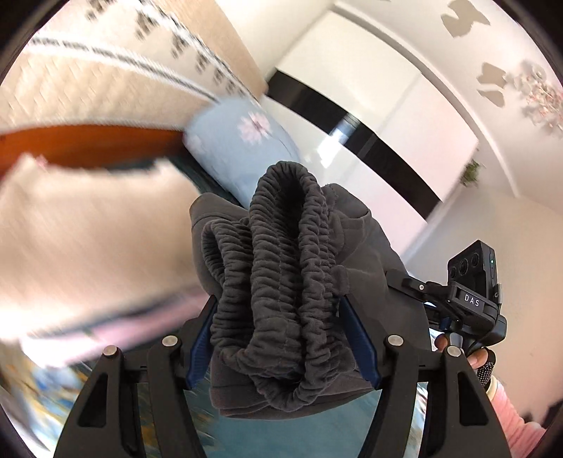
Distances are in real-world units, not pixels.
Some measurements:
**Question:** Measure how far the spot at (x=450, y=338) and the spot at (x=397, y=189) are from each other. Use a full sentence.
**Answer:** Measured point to point, the spot at (x=450, y=338) and the spot at (x=397, y=189) are 1.97 m apart.

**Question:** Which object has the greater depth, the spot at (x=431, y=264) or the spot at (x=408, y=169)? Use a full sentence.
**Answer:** In this photo, of the spot at (x=431, y=264) and the spot at (x=408, y=169), the more distant one is the spot at (x=431, y=264).

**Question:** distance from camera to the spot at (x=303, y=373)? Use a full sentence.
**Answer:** The spot at (x=303, y=373) sits 0.09 m from the camera.

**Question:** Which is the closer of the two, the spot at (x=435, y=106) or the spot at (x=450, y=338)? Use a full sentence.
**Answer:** From the camera's viewpoint, the closer of the spot at (x=435, y=106) and the spot at (x=450, y=338) is the spot at (x=450, y=338).

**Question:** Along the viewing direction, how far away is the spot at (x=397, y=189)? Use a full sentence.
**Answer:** The range from the camera to the spot at (x=397, y=189) is 1.81 m.

